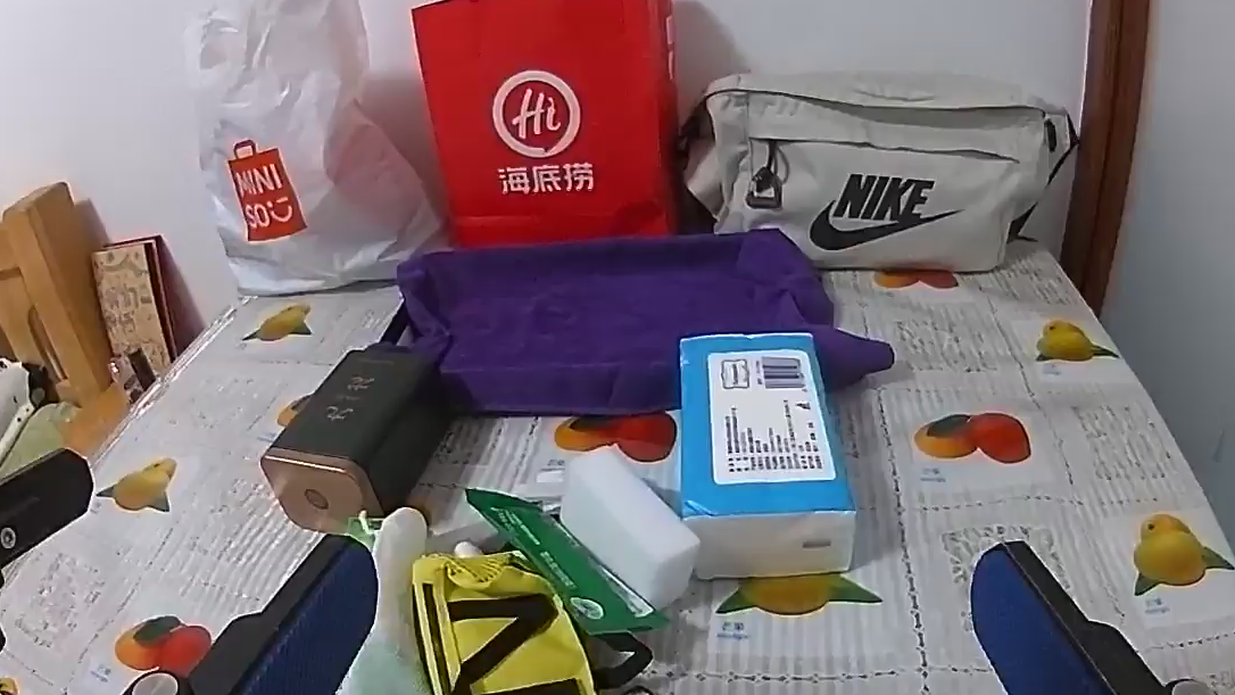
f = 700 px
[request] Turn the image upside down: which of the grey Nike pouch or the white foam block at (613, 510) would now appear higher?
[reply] the white foam block
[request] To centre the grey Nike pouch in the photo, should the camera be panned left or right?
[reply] right
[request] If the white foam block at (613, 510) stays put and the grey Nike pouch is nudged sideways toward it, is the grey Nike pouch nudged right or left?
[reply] left
